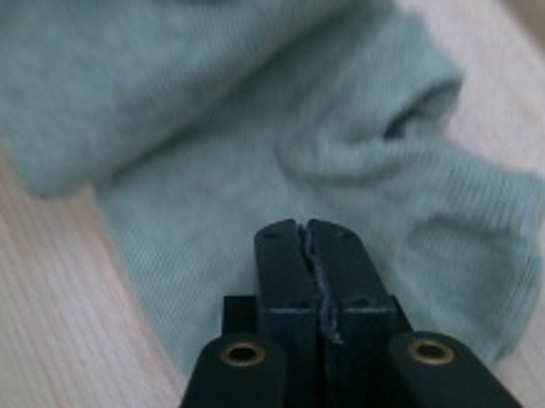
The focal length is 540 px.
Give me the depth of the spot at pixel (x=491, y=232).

The camera is 10.4 cm from the spot at pixel (x=491, y=232).

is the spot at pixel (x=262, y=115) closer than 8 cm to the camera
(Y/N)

N

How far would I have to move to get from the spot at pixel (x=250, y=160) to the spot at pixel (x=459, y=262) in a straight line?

I get 4.8 cm.

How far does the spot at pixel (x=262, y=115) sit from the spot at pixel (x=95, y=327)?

It's about 6.2 cm.

